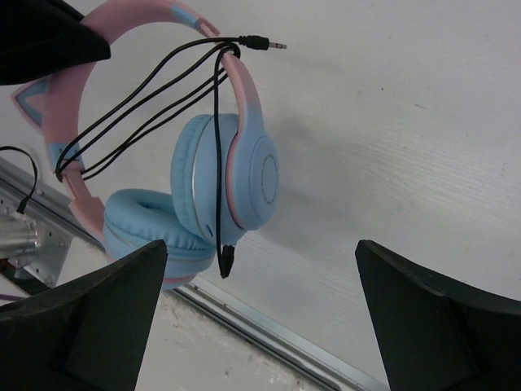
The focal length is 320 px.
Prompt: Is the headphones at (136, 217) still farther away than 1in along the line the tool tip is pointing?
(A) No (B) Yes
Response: (B) Yes

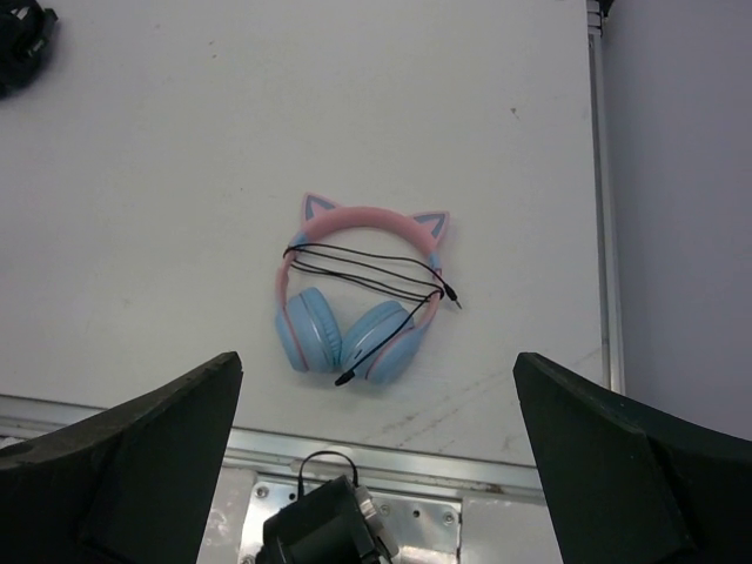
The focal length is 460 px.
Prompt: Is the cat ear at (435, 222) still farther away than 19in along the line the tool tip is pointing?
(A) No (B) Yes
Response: (A) No

